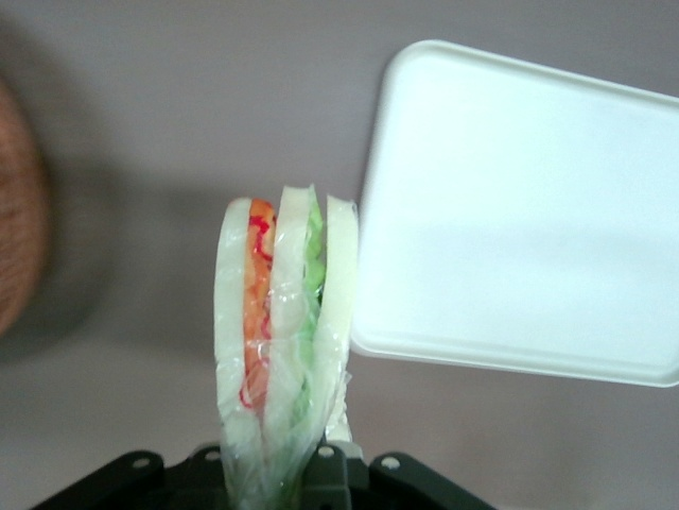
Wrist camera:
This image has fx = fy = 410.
**Give the range difference of pixel <205, 434> relative to pixel <386, 49>. Give it in millimeters. A rough figure will do.**
62

**What is the distance between pixel <205, 434> and pixel <431, 209>, measured point to point, in millimeters? A rough figure will do.**
292

**In this picture, how far from the camera is pixel <328, 55>, in millimeters? A rough figure will do.**
319

**Does pixel <609, 352> lie farther from the camera than pixel <431, 209>? Return a boolean.**
True

**How far into the scene is pixel <204, 177>, counting from the camera, in millimeters? A rough figure will do.**
331

**What is the Euclidean distance between pixel <328, 55> and pixel <386, 49>, in millimeters? A rough figure will do.**
46

